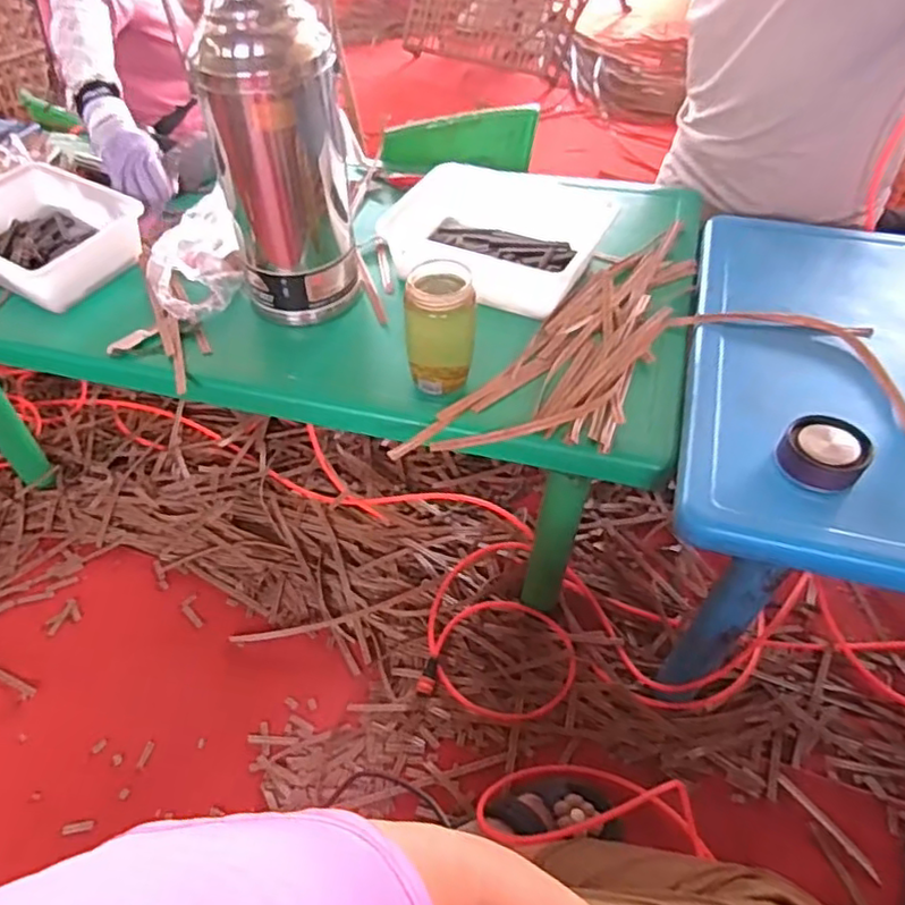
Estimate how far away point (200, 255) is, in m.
0.868
